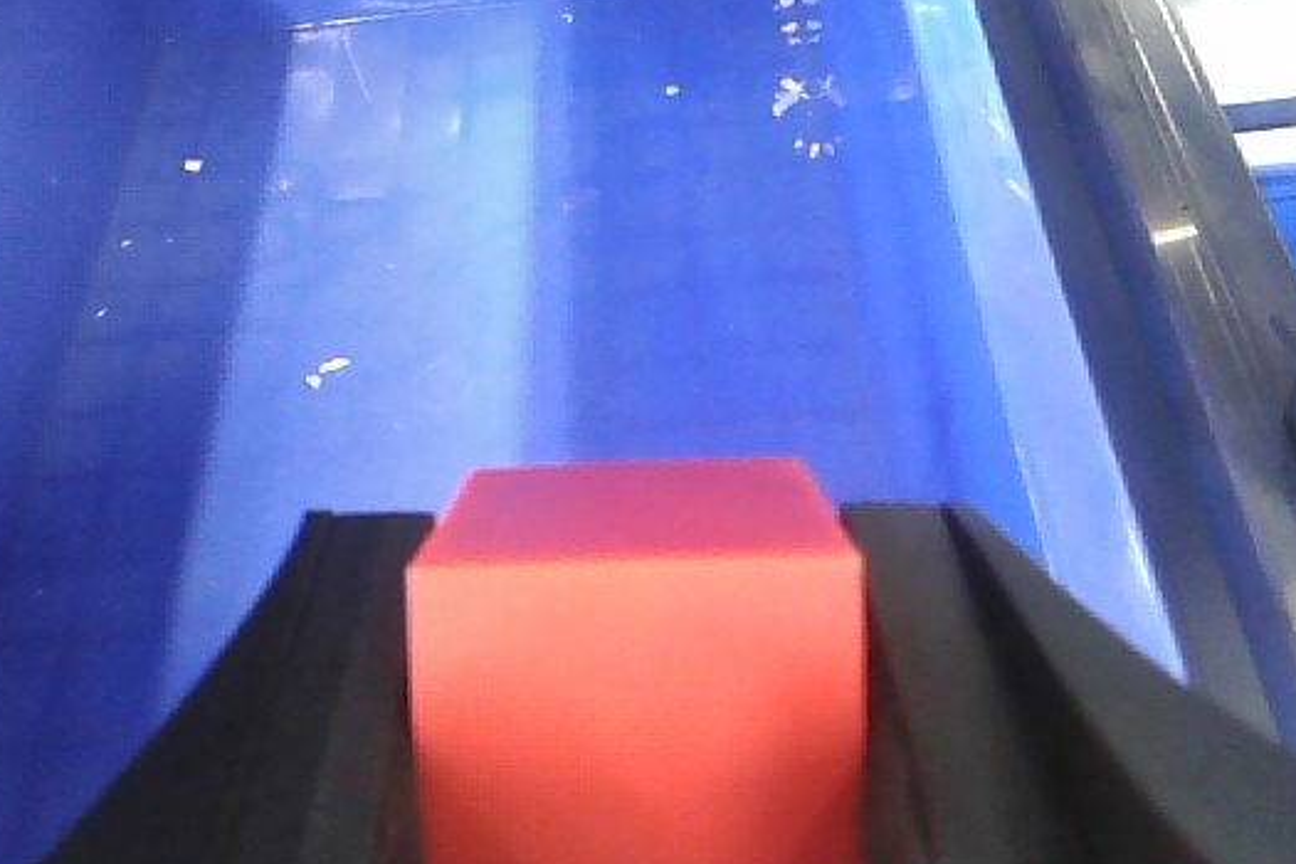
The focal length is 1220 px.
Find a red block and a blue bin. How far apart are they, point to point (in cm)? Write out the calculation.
Red block: pixel (638, 635), depth ≈ 9.0 cm
Blue bin: pixel (369, 104), depth ≈ 56.0 cm
Gap in the image plane ≈ 15.9 cm
Depth gap = 56.0 - 9.0 = 47.0 cm
Total distance = √(gap in the image plane² + depth gap²) = √(15.9² + 47.0²) = 49.6 cm
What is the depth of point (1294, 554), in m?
0.368
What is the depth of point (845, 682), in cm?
9.2
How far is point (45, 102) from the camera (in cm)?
48.9
